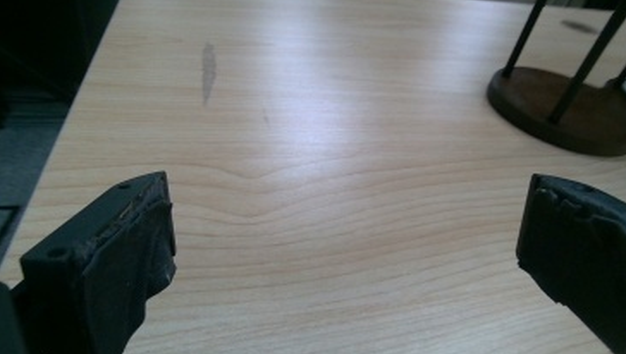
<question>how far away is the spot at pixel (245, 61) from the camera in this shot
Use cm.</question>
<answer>That's 27.8 cm.</answer>
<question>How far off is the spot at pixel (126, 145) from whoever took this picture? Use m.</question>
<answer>0.187 m or so.</answer>
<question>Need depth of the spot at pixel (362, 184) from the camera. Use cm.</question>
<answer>Around 19.0 cm.</answer>
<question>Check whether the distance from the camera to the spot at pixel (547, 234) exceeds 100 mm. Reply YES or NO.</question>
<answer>NO</answer>
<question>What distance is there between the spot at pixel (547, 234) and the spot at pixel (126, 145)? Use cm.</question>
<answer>Approximately 18.2 cm.</answer>
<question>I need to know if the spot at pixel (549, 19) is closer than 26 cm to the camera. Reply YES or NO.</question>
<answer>NO</answer>
